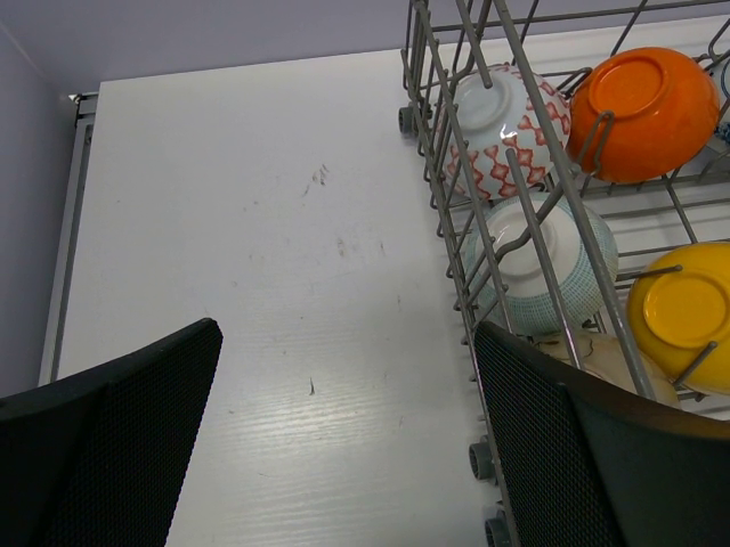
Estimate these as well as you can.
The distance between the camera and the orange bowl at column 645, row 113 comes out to 13.2 in.
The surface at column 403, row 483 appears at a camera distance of 13.6 in.
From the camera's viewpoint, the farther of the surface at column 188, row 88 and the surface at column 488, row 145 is the surface at column 188, row 88.
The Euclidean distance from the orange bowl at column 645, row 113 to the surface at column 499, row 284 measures 8.4 in.
